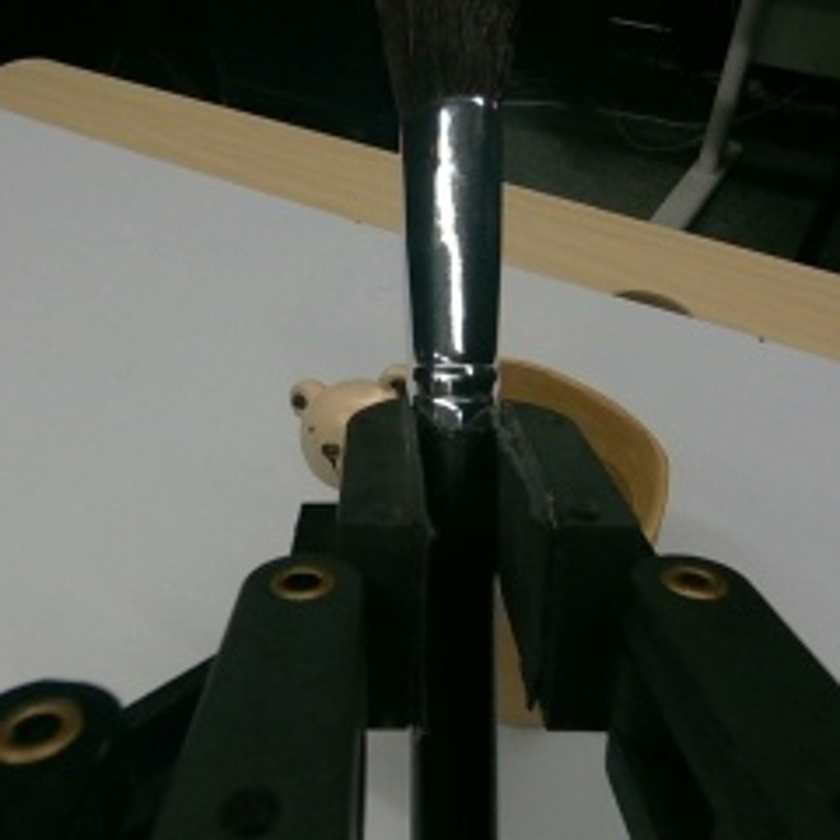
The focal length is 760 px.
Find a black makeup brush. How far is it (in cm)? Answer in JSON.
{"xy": [446, 36], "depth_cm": 8.5}
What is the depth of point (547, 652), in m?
0.074
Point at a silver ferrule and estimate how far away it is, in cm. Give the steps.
Position in the image: (449, 131)
Endpoints: (453, 99), (453, 428)
Apparent span = 428 - 99 = 329 px
Actual span ~ 3.7 cm
Distance = focal length * actual span / apparent span = 760 * 3.7 / 329 = 8.5 cm
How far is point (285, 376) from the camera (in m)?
0.317
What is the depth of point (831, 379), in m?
0.293
